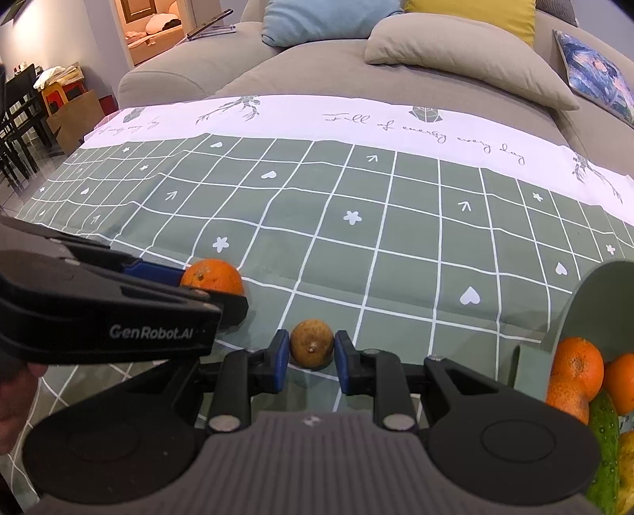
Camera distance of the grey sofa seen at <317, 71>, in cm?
49.2 centimeters
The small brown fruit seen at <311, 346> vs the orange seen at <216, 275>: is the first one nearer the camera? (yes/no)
yes
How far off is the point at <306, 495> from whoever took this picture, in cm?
3.6 centimeters
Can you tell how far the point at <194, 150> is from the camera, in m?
0.338 meters
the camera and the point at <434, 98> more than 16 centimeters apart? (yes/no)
yes
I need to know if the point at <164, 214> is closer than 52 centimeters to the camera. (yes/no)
yes
